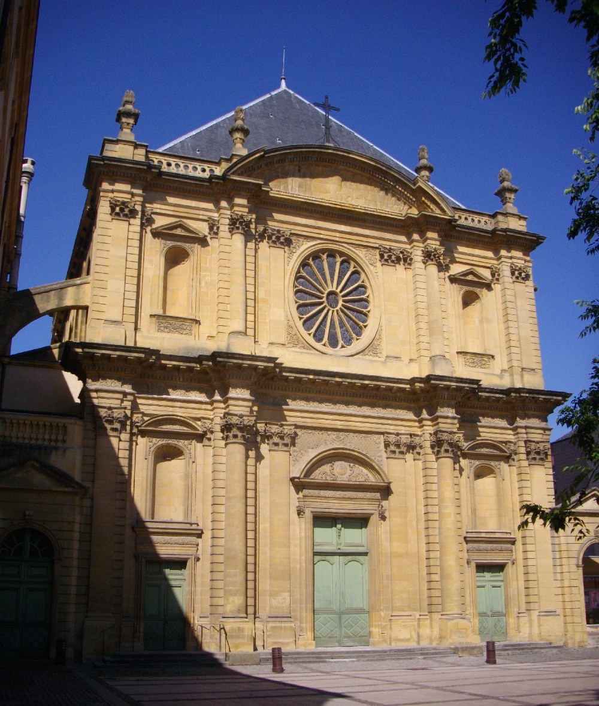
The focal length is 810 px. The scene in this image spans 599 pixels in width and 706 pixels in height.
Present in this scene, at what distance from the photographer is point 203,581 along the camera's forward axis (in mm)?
19938

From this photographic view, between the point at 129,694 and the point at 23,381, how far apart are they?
10058 mm

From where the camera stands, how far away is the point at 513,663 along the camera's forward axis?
1942 centimetres

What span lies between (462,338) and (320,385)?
541cm

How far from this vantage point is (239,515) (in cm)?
2008

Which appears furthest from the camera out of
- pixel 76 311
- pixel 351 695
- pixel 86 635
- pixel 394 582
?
pixel 76 311

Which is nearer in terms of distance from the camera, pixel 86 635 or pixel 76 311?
pixel 86 635

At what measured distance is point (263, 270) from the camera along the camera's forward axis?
2303 centimetres

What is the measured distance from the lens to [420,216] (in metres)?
24.7

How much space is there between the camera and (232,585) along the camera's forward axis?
64.1ft

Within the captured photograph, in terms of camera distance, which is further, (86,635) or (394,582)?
(394,582)

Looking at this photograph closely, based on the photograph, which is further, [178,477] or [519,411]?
[519,411]

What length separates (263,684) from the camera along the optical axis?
1517cm

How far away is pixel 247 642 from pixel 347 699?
697 cm

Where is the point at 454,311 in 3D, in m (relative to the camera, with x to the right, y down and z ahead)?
(4.81, -1.30, 25.05)

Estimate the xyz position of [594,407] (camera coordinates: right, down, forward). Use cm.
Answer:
(431, 80, 1177)

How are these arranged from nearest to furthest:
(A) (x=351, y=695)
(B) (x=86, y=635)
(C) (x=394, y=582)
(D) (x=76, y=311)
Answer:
(A) (x=351, y=695)
(B) (x=86, y=635)
(C) (x=394, y=582)
(D) (x=76, y=311)

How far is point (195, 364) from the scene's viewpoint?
21000 millimetres

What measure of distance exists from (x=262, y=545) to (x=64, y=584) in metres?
4.92

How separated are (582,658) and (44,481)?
1423cm

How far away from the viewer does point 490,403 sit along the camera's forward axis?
24250mm

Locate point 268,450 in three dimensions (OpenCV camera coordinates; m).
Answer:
(-0.84, 2.59, 21.42)

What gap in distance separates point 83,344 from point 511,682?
39.7 feet
